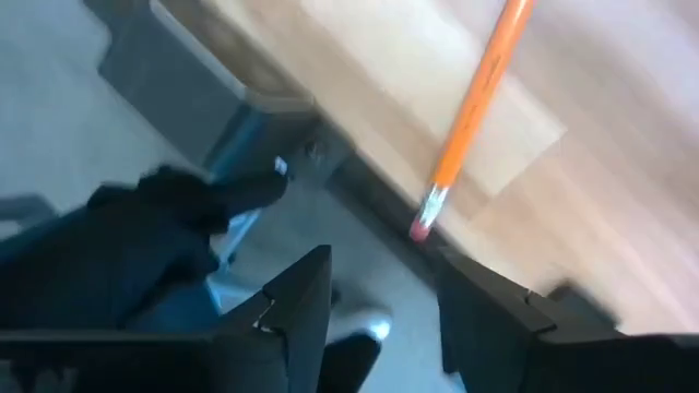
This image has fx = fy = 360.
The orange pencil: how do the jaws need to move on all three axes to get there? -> 3.2 centimetres to the right, 3.6 centimetres up, 3.1 centimetres forward
